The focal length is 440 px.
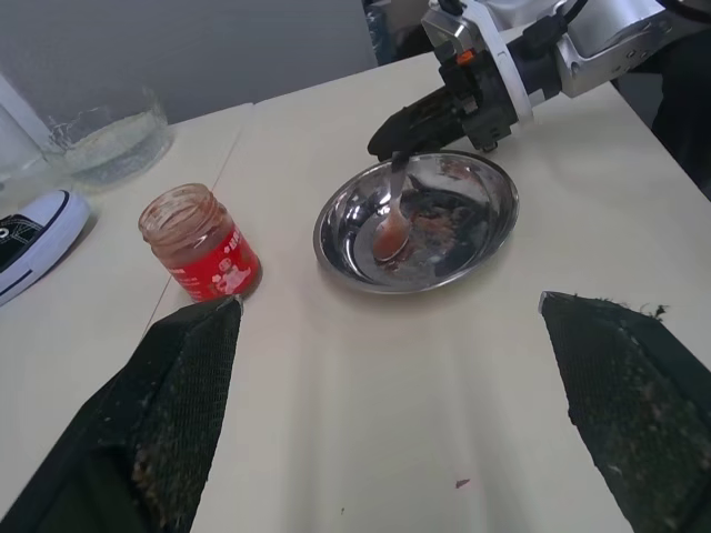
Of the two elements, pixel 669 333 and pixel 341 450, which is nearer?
pixel 669 333

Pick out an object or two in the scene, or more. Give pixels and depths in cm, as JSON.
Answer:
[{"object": "small silver spoon", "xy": [392, 220], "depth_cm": 33.5}]

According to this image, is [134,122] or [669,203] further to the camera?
[134,122]

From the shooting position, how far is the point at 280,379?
0.272 meters

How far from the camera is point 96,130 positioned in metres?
0.644

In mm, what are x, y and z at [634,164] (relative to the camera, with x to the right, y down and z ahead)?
(198, -74, 308)

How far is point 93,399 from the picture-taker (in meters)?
0.062

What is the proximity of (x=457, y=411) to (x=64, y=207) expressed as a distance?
0.451 m

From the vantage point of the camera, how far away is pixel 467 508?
0.192m

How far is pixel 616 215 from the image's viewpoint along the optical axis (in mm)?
283

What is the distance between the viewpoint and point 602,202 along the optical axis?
293mm

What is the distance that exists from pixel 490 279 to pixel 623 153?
0.493ft

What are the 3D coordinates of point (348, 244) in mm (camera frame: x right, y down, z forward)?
(-5, -18, 323)

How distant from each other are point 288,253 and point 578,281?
0.210m

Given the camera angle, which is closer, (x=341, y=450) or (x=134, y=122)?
(x=341, y=450)

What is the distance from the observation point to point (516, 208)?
280 millimetres

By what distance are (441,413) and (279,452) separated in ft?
0.294

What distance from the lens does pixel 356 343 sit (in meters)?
0.274
